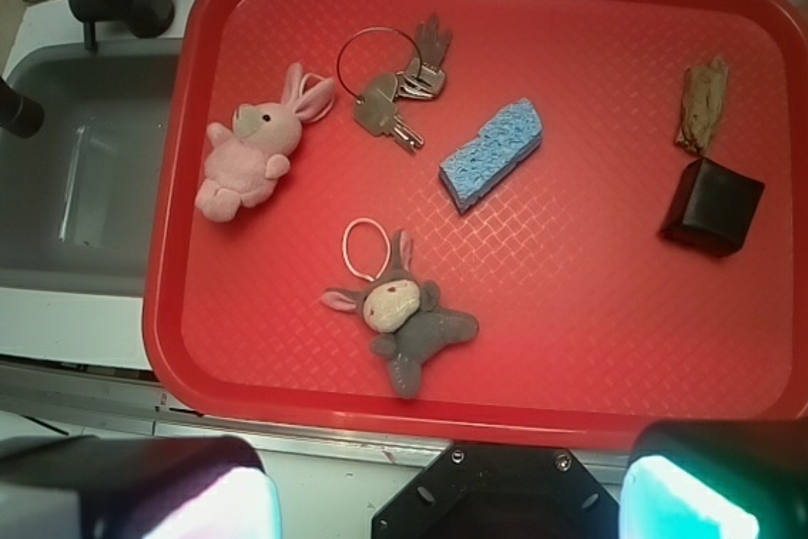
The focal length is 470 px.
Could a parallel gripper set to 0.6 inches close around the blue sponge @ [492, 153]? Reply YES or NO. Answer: NO.
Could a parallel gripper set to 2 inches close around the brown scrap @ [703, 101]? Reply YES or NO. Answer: YES.
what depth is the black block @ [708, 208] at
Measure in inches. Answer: The black block @ [708, 208] appears at a camera distance of 10.7 inches.
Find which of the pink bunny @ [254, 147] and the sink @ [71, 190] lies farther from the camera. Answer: Between the sink @ [71, 190] and the pink bunny @ [254, 147], the one that lies farther from the camera is the sink.
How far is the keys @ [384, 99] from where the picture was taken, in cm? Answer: The keys @ [384, 99] has a depth from the camera of 29.8 centimeters.
